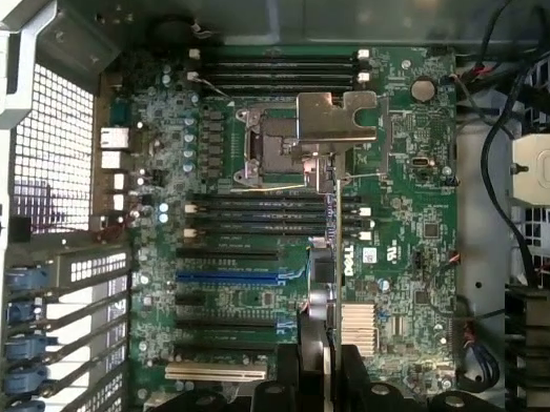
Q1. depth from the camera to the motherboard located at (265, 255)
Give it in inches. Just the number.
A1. 14.3

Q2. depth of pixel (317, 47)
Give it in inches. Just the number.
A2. 14.3

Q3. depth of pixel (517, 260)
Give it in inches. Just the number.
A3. 13.9

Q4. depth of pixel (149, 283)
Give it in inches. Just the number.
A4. 14.6

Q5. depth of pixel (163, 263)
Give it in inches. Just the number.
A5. 14.6

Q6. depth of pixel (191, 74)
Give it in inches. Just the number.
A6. 13.9

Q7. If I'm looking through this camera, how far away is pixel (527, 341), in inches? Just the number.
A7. 10.9

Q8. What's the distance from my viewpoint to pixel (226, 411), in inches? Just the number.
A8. 3.6

